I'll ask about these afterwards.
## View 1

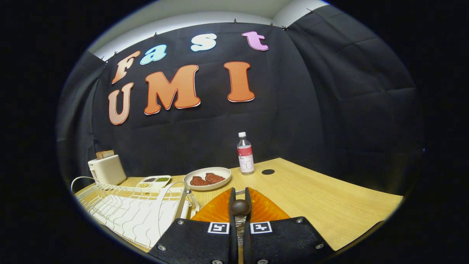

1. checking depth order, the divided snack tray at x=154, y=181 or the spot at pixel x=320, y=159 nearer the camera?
The divided snack tray at x=154, y=181
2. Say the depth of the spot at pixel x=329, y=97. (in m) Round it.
0.60 m
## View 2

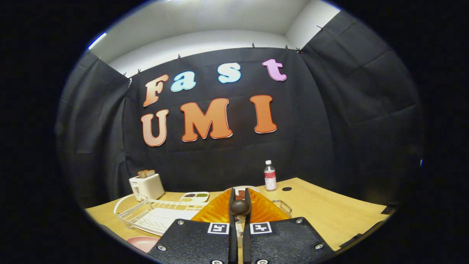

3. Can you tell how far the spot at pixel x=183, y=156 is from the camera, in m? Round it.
0.81 m
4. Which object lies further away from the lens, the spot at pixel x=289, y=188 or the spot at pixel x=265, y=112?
The spot at pixel x=265, y=112
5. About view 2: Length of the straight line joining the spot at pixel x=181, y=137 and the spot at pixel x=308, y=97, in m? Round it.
0.99 m
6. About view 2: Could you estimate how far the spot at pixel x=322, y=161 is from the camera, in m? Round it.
0.74 m
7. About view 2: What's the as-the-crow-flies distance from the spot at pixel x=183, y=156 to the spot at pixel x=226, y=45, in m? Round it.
1.22 m
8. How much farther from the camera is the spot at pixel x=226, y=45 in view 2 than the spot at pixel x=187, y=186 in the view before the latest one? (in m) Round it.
0.70 m
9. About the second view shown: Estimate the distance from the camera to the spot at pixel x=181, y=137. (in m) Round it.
0.83 m
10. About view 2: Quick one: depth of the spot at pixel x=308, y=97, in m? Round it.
0.82 m
